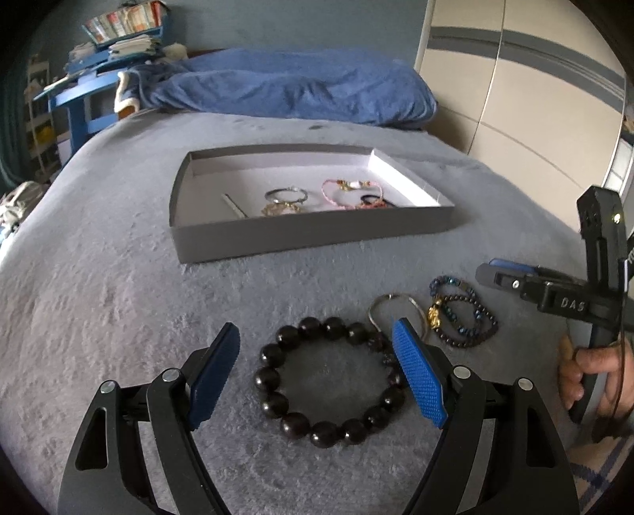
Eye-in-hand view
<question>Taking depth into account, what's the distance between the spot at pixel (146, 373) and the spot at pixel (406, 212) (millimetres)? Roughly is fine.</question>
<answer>245 mm</answer>
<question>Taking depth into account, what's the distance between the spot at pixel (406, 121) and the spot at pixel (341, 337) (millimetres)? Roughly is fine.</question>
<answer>1048 mm</answer>
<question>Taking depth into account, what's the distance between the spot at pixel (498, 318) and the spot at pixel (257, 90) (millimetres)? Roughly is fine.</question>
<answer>994 mm</answer>
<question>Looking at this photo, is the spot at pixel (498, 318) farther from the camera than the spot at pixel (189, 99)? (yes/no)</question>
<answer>no</answer>
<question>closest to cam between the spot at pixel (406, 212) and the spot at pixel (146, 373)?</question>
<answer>the spot at pixel (146, 373)</answer>
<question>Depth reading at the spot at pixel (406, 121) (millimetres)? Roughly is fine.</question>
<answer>878 mm</answer>
